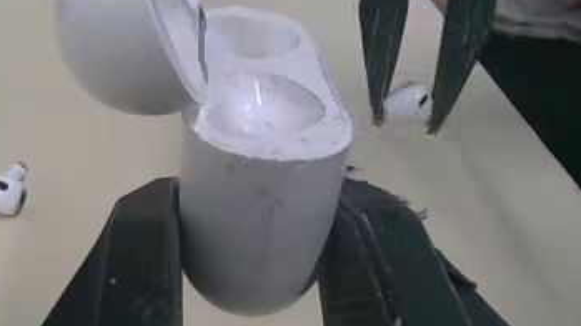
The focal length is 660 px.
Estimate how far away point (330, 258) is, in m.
0.08
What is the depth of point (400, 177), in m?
0.34
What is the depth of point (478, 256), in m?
0.29
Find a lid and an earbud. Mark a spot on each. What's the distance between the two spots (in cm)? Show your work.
Lid: pixel (130, 24), depth ~ 7.0 cm
Earbud: pixel (4, 192), depth ~ 25.5 cm
Offset in the image plane ~ 7.4 cm
Depth offset = 25.5 - 7.0 = 18.5 cm
Straight-line distance = sqrt(offset in the image plane**2 + depth offset**2) = sqrt(7.4**2 + 18.5**2) = 19.9 cm
